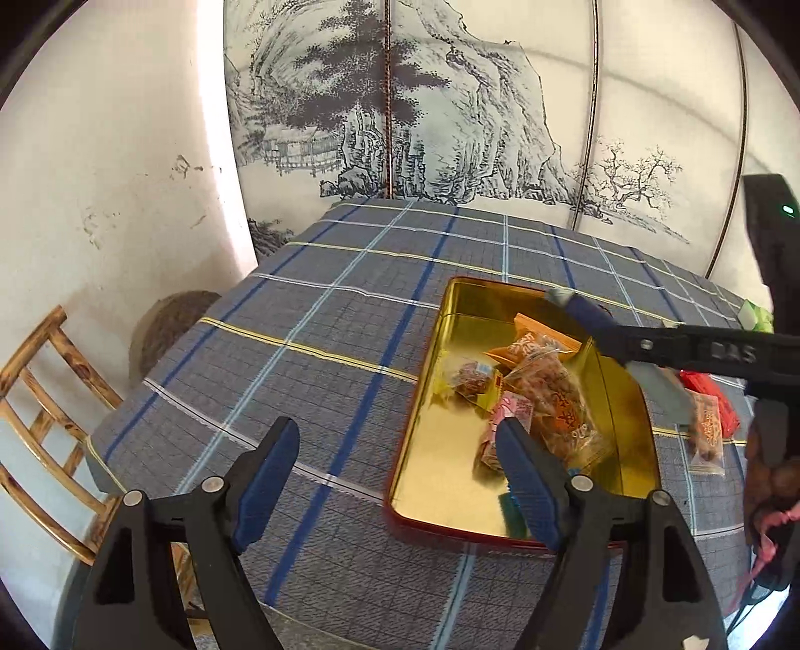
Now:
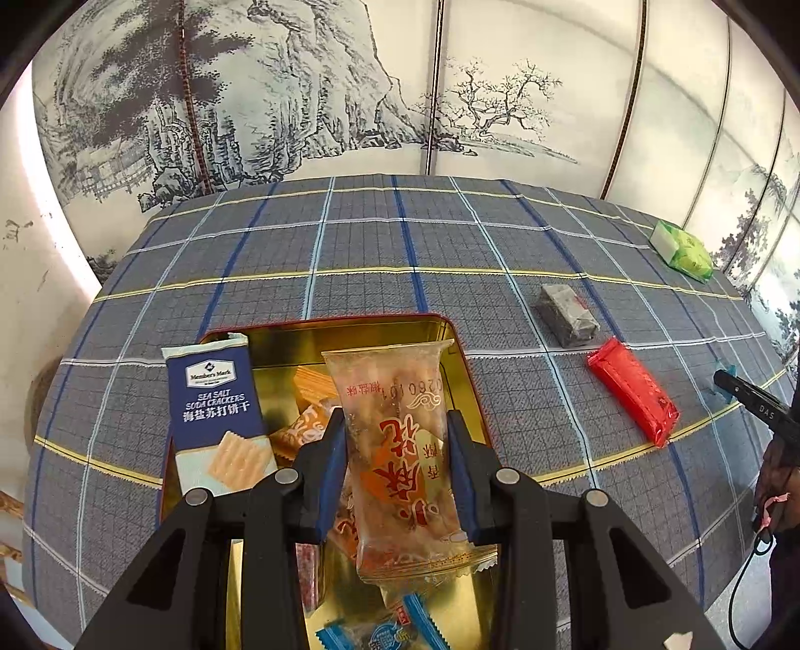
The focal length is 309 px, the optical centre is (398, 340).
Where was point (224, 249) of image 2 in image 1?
[427, 241]
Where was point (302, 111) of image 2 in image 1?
[483, 154]
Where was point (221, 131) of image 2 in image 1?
[412, 151]
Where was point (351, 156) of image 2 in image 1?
[515, 202]
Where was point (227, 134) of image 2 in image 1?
[417, 155]
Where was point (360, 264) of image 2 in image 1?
[538, 278]
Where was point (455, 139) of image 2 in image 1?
[597, 206]
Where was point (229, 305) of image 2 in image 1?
[443, 276]
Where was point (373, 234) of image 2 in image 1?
[543, 262]
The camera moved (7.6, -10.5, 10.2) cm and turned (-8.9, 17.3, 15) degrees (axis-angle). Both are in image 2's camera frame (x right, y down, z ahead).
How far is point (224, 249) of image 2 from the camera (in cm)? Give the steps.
In image 1: (427, 241)
Lens distortion: too large to triangulate
Depth by eye ≈ 33.2 cm
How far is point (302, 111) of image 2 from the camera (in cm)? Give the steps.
In image 1: (483, 154)
Lens distortion: too large to triangulate
Depth by eye ≈ 45.8 cm
